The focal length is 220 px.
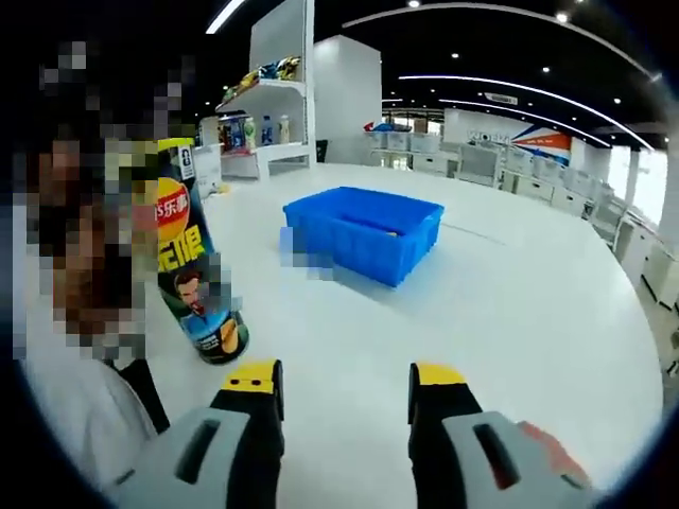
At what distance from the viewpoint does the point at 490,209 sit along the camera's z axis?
0.57m

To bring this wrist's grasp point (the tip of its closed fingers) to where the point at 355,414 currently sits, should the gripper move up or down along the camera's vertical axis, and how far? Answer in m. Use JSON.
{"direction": "down", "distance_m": 0.073}

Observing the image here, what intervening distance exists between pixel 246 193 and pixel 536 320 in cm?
93.4

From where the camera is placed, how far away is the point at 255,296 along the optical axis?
0.28 metres

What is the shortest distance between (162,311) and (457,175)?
245.6cm

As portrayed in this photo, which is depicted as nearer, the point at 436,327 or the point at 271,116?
the point at 436,327

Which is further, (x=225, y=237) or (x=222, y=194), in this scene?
(x=222, y=194)

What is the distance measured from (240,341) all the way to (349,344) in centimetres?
11.1

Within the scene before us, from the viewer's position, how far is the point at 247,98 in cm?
95.2

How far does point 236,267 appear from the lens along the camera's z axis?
0.34 meters

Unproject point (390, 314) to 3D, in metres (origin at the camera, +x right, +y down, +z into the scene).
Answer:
(0.046, 0.067, 0.248)

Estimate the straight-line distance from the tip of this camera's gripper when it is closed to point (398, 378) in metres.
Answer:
0.08

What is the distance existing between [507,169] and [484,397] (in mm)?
2320

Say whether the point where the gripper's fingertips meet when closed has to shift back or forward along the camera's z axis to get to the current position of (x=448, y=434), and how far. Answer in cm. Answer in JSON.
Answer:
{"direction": "back", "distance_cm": 8.1}

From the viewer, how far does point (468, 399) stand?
0.06 metres

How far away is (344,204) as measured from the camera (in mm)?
468

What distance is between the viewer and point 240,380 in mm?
77

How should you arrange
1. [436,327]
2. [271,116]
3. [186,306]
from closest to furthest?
1. [186,306]
2. [436,327]
3. [271,116]

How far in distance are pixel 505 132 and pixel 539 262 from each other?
7704 mm

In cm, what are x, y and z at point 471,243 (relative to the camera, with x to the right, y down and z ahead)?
(23.4, -2.5, 39.1)

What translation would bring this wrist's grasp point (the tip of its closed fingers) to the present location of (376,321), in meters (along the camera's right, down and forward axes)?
(0.016, 0.017, 0.112)

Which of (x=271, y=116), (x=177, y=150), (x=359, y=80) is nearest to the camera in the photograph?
(x=177, y=150)

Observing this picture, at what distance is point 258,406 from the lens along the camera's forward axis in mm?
63

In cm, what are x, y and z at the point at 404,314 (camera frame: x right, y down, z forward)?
(6.2, 6.7, 24.8)

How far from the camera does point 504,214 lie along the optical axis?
21.22 inches

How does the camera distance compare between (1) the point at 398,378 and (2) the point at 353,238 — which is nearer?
(1) the point at 398,378

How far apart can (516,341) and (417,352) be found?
0.402 feet
